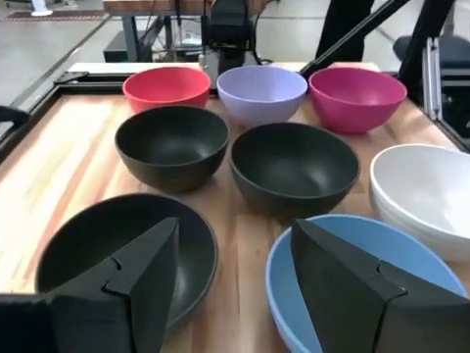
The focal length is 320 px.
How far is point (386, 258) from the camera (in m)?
0.294
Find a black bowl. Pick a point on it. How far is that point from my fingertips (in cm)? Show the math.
Where the fingertips would meet: pixel (241, 235), depth ≈ 11.0 cm
Black bowl: pixel (173, 137), depth ≈ 48.3 cm
Forward = object depth − fingertip depth = 48.3 − 11.0 = 37.3 cm
Right of the fingertips ≈ -6.8 cm
Down from the fingertips ≈ -8.2 cm
Total distance = √(forward² + right² + down²) = √(37.3² + (-6.8)² + (-8.2)²) = 38.8 cm
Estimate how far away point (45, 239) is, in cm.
37.7
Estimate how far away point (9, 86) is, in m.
2.927
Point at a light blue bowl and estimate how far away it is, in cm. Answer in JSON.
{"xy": [382, 240], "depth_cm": 29.2}
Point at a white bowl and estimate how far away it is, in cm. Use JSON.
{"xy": [443, 194], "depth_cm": 38.0}
